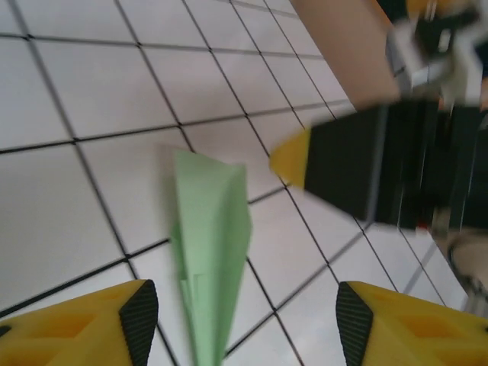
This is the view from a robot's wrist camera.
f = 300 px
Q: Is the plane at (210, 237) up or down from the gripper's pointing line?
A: down
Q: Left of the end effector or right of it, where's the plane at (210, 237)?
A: left
